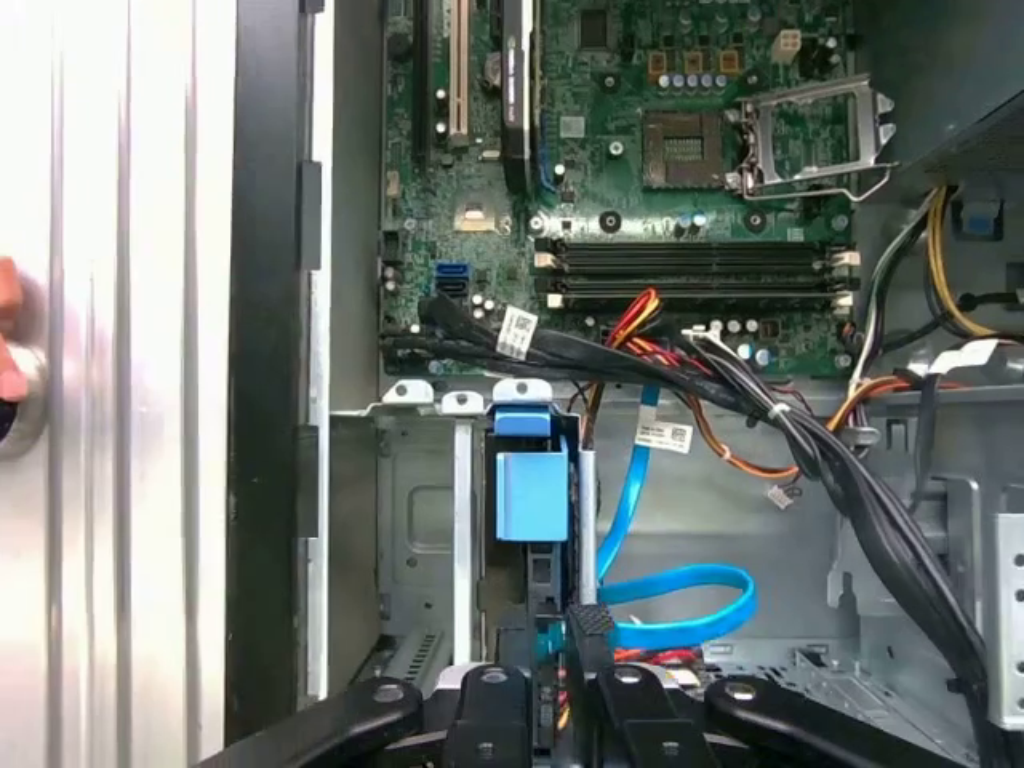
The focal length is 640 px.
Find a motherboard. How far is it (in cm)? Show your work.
Location: (567, 144)
Opposite edges: (384, 188), (828, 188)
Size in the image = 828 - 384 = 444 px
Real size ~ 22.5 cm
Distance from the camera = focal length * real size / size in the image = 640 * 22.5 / 444 = 32.4 cm
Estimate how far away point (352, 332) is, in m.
0.28
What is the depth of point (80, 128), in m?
0.36
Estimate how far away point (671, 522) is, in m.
0.34
